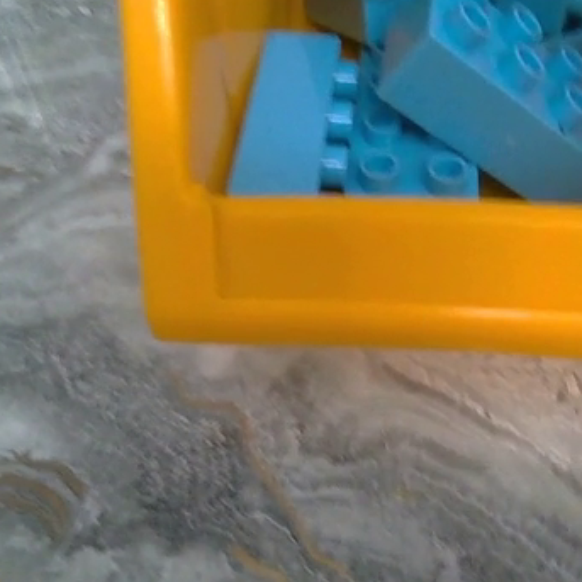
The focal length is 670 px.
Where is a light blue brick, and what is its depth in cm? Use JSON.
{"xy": [470, 73], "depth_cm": 14.5}
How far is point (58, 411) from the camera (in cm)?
15.3
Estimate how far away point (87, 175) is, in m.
0.19
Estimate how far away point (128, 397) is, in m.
0.15
